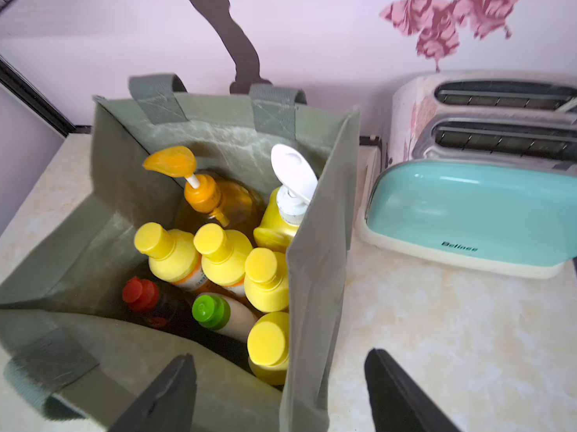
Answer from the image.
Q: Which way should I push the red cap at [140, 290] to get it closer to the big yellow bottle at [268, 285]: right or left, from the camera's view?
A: Right.
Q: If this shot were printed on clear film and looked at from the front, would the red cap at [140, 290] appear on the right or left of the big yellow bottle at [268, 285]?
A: Left.
